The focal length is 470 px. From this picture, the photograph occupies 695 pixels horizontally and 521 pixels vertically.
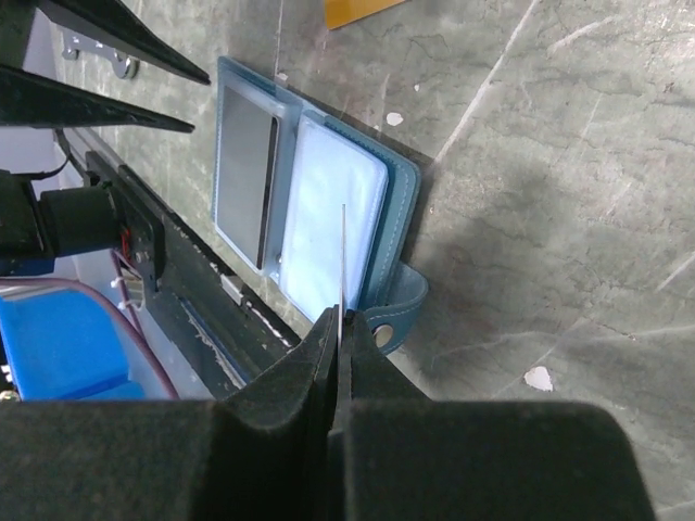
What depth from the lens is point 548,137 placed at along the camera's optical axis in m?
0.134

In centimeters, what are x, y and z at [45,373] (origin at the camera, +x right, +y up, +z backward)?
(-34.6, -13.0, -54.5)

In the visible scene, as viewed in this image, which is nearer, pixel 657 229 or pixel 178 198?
pixel 657 229

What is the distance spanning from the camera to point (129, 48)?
211mm

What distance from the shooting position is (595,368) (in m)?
0.138

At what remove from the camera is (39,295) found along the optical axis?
0.601 metres

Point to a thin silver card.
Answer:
(342, 256)

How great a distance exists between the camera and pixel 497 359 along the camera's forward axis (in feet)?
0.542

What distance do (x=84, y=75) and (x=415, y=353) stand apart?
0.491 meters

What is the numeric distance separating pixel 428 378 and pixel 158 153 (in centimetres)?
29.5

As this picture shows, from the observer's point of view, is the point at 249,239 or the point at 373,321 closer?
the point at 373,321

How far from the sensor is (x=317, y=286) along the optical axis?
0.749ft

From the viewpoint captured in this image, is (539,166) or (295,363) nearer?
(295,363)

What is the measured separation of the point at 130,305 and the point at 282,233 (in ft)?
1.149

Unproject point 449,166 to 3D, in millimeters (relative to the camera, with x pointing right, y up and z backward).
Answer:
(36, 33, -164)

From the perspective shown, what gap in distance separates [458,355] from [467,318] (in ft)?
0.054

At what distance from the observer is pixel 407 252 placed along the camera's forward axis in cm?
18.8

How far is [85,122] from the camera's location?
0.202 meters
